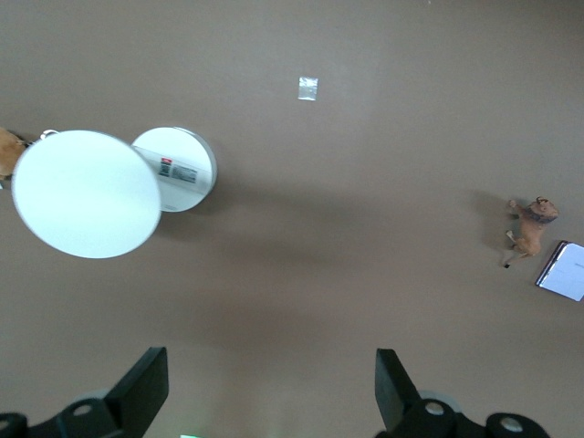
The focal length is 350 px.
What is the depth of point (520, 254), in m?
0.57
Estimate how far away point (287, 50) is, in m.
0.48
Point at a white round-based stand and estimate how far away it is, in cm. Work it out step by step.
Location: (181, 159)
Edge pixels: (163, 128), (197, 203)
Apparent size = √((197 - 163)² + (203 - 128)²) = 82 px
Real size ≈ 11.1 cm
Distance = focal length × real size / apparent size = 350 × 11.1 / 82 = 47.4 cm
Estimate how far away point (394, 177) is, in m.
0.53
